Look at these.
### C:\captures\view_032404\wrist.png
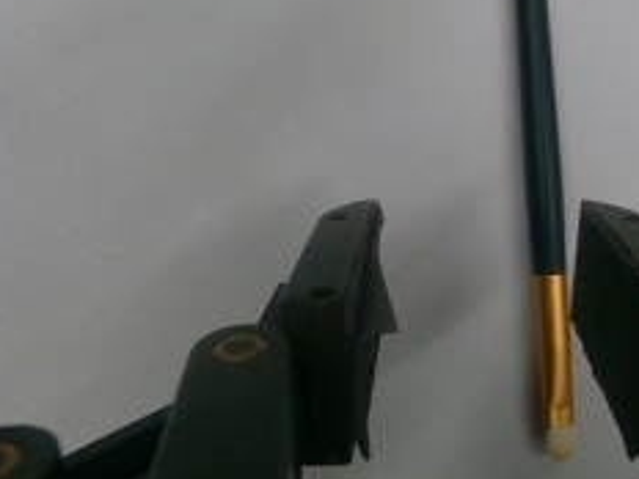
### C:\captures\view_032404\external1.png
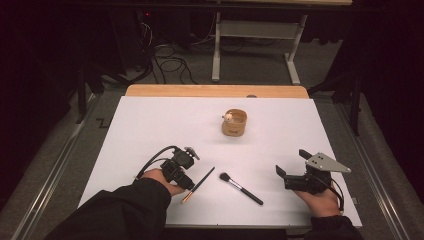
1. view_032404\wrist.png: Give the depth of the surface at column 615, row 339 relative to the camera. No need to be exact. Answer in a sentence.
Its depth is about 8 centimeters.
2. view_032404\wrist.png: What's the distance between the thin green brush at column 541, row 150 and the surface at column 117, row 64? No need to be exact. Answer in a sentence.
My estimate is 9 centimeters.
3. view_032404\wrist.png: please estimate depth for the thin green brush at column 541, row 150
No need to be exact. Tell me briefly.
Maybe 13 centimeters.
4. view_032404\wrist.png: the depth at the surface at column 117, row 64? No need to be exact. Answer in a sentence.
That's 14 centimeters.
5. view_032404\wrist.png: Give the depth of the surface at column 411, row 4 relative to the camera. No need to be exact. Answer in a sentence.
The camera is 13 centimeters from the surface at column 411, row 4.
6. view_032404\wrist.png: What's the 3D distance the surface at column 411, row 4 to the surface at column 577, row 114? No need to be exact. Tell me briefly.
Somewhere around 4 centimeters.
